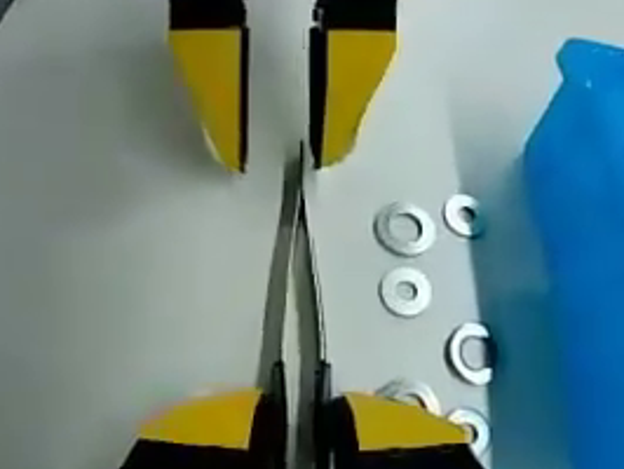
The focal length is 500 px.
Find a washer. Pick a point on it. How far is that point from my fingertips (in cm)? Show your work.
Where the fingertips would meet: pixel (325, 398), depth ~ 12.5 cm
Washer: pixel (402, 209), depth ~ 16.3 cm
Ahead = object depth - fingertip depth = 16.3 - 12.5 = 3.8 cm
Right of the fingertips ~ 2.6 cm
Down from the fingertips ~ -4.9 cm
Straight-line distance = sqrt(ahead**2 + right**2 + down**2) = sqrt(3.8**2 + 2.6**2 + (-4.9)**2) = 6.7 cm
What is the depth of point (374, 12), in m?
0.134
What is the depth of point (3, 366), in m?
0.117
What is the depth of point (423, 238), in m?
0.157
